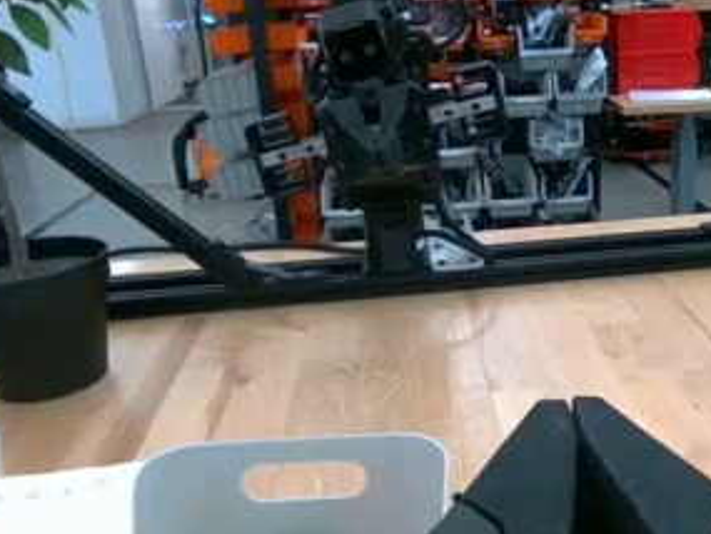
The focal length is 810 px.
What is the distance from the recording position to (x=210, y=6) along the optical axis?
2.56 meters

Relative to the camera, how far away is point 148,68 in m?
4.74

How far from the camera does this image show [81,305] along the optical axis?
2.075ft

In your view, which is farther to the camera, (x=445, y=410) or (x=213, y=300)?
(x=213, y=300)

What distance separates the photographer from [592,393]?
1.785ft

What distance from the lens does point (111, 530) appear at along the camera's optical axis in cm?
45.7

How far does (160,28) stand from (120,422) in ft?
14.71

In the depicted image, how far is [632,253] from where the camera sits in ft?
2.49

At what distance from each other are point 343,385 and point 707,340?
28.5cm

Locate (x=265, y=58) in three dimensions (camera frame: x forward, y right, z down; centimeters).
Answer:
(246.8, -25.2, -61.5)

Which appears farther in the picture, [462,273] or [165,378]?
[462,273]

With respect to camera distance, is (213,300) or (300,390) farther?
(213,300)

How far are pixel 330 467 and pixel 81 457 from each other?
181mm

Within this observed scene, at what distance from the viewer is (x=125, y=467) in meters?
0.51

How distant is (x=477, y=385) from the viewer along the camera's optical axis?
57.8 centimetres

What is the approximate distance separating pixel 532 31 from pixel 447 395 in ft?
5.55

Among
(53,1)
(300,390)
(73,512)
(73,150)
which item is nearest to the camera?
(73,512)

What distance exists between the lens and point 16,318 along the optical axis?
0.61 meters

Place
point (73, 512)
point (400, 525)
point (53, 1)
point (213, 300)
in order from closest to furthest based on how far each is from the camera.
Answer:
point (400, 525) → point (73, 512) → point (53, 1) → point (213, 300)

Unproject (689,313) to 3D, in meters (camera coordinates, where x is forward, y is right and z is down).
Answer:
(0.648, 0.285, 0.039)

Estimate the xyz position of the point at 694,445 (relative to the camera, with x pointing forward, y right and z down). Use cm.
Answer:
(46.1, 20.7, 10.9)

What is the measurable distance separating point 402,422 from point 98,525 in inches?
7.60

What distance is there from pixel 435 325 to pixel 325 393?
134 millimetres
